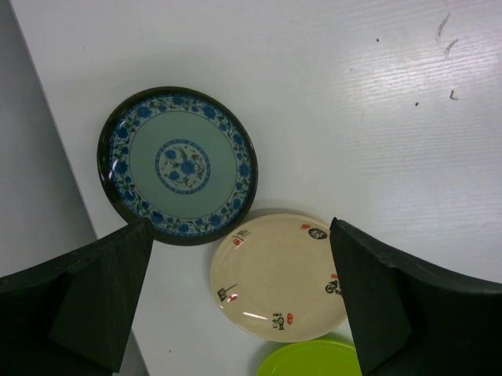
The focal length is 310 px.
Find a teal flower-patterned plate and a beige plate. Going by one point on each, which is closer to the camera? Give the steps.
Teal flower-patterned plate: at (178, 168), depth ≈ 29.4 cm
Beige plate: at (274, 280), depth ≈ 32.6 cm
Depths: 29.4 < 32.6
Closer: teal flower-patterned plate
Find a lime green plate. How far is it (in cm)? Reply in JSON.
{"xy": [318, 356], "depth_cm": 35.0}
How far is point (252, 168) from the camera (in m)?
0.277
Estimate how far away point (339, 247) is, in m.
0.134
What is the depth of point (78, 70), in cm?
27.7
